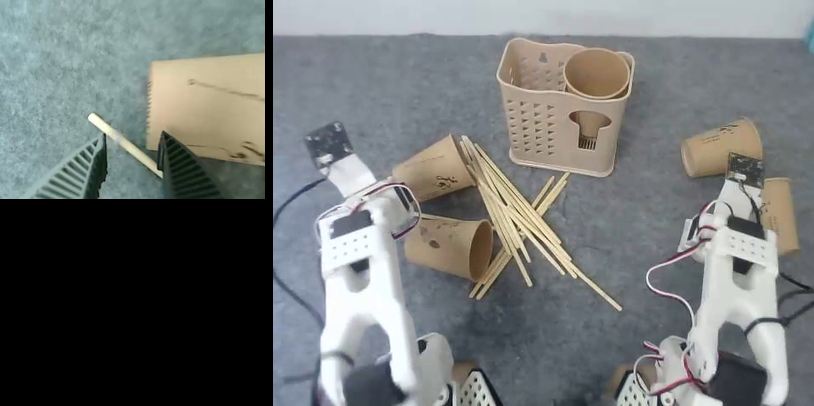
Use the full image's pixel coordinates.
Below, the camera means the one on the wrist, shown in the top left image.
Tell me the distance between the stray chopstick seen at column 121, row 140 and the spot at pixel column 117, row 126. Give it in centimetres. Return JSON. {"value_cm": 0.9}
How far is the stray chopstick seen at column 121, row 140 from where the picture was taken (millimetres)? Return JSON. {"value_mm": 172}
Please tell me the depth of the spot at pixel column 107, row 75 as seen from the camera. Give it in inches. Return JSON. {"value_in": 7.1}
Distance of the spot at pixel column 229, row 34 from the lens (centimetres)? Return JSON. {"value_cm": 19.4}
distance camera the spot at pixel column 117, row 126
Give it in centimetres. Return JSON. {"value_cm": 17.5}
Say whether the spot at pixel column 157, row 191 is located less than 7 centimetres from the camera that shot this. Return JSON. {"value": false}
